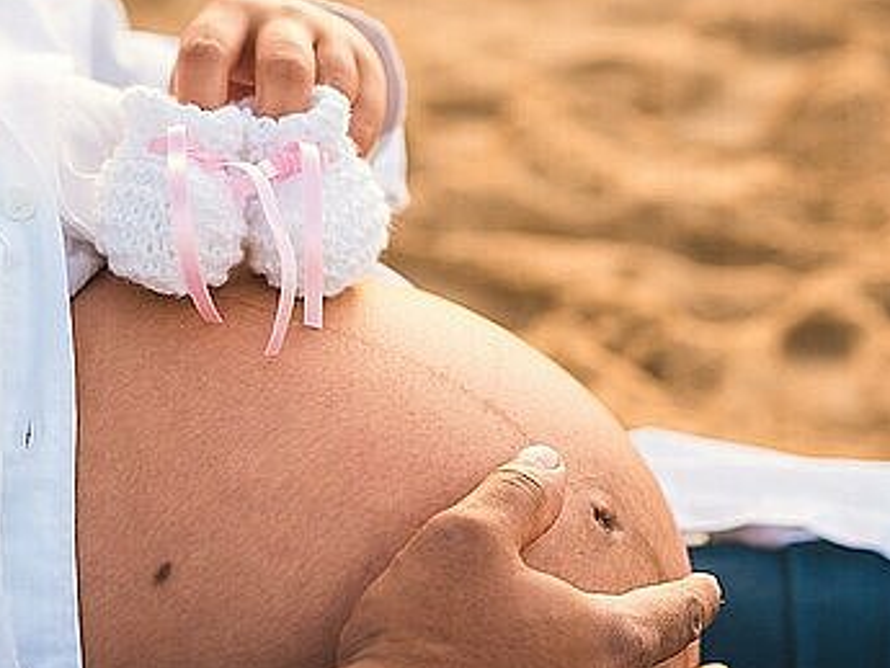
estimated depth of the white knitted booties at (339, 194):
94.8 cm
the pink ribbon bow at (272, 215) camera range:
92.9 cm
depth to the spot at (194, 109):
94.7 cm
the spot at (873, 568) vs the spot at (104, 594) nearer:
the spot at (104, 594)
the spot at (73, 385) camera depth:
90.6 cm
